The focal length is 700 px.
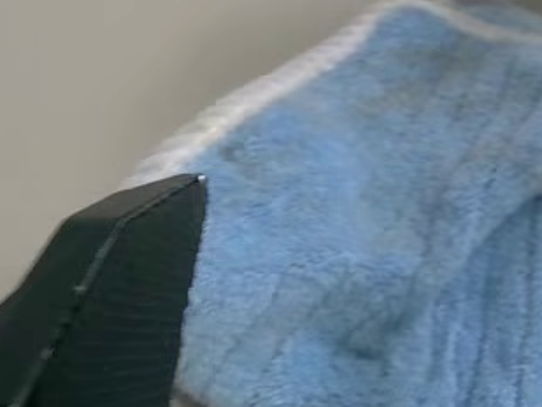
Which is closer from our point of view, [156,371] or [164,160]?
[156,371]

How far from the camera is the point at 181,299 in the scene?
0.095 metres

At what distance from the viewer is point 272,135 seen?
0.205 meters

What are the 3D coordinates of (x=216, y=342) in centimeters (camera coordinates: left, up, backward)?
(1.2, -3.3, -17.0)

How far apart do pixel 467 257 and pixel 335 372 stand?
0.154 ft

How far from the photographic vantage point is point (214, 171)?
19.9cm

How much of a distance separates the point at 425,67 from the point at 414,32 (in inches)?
0.62

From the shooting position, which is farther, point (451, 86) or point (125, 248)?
point (451, 86)

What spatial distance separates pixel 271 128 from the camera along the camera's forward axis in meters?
0.207

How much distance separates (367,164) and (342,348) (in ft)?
0.189

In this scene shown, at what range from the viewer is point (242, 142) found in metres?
0.204

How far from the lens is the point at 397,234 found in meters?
0.187

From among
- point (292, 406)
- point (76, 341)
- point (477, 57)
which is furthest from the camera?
point (477, 57)

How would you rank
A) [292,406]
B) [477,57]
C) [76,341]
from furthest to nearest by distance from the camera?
[477,57] > [292,406] > [76,341]

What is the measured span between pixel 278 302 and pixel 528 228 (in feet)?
0.237

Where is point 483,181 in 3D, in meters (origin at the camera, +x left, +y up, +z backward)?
(-0.061, 0.006, -0.193)

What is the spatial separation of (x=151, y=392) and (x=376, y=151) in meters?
0.135

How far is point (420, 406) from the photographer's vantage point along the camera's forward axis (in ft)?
0.536

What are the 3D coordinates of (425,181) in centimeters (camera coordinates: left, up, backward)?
(-4.5, 0.6, -19.8)

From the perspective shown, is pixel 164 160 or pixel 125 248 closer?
pixel 125 248

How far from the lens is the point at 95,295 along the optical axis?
0.072 meters

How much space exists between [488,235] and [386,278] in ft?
0.108

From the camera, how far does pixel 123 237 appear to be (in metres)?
0.079
